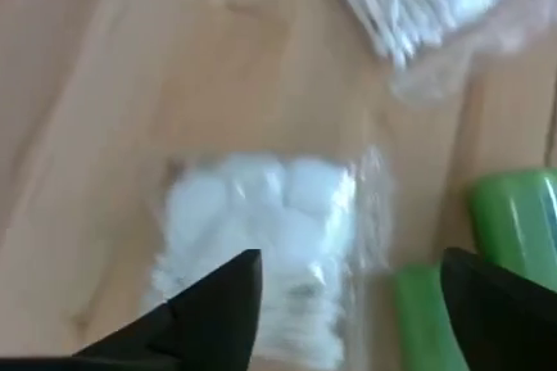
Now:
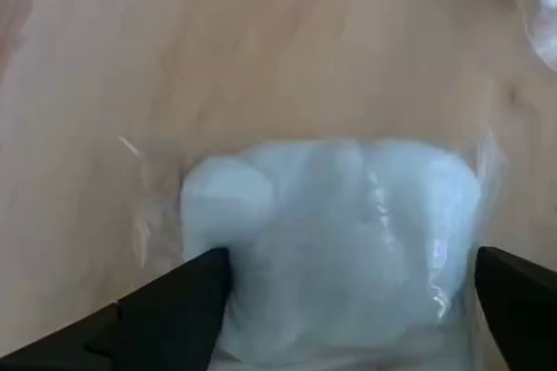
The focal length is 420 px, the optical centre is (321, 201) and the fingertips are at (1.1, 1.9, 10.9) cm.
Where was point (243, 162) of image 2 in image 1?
[210, 176]
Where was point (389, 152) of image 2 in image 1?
[299, 169]
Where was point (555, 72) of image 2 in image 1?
[405, 106]
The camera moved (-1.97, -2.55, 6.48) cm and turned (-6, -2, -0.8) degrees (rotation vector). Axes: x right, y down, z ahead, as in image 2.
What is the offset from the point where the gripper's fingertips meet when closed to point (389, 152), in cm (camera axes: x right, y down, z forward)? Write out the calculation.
Match in image 1: (299, 169)
Lens distortion: small
With the camera's turn undone = (299, 169) rotated by (6, 2, 0.8) degrees = (314, 124)
Parallax in x = 314 - 389 = -75 px
Pixels from centre = 314 - 321 = -7 px
Depth = (focal length · move right - pixels from centre · move ahead) / parallax = (420 · (-1.97) - (-7) · 6.48) / (-75) = (-827.4 - (-45.36)) / (-75) = -782.04 / (-75) = 10.4 cm
Right of the camera = (x - centre x) · depth / focal length = (389 - 321) · 10.4 / 420 = 1.7 cm
Down from the camera = (y - centre y) · depth / focal length = (152 - 201) · 10.4 / 420 = -1.2 cm
From the fingertips = (right, down, depth) - fingertips = (1.7, -1.2, 10.4) - (1.1, 1.9, 10.9) = (0.6, -3.1, -0.5) cm
Is that point where the fingertips would close? no
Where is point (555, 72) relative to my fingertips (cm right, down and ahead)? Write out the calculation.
Match in image 1: (405, 106)
Lens distortion: small
With the camera's turn undone = (405, 106) rotated by (6, 2, 0.8) degrees = (425, 59)
Parallax in x = 425 - 555 = -130 px
Pixels from centre = 425 - 321 = 104 px
Depth = (focal length · move right - pixels from centre · move ahead) / parallax = (420 · (-1.97) - 104 · 6.48) / (-130) = (-827.4 - 673.92) / (-130) = -1501.32 / (-130) = 11.5 cm
Right of the camera = (x - centre x) · depth / focal length = (555 - 321) · 11.5 / 420 = 6.4 cm
Down from the camera = (y - centre y) · depth / focal length = (72 - 201) · 11.5 / 420 = -3.5 cm
From the fingertips = (right, down, depth) - fingertips = (6.4, -3.5, 11.5) - (1.1, 1.9, 10.9) = (5.3, -5.4, 0.6) cm
Is that point where the fingertips would close? no
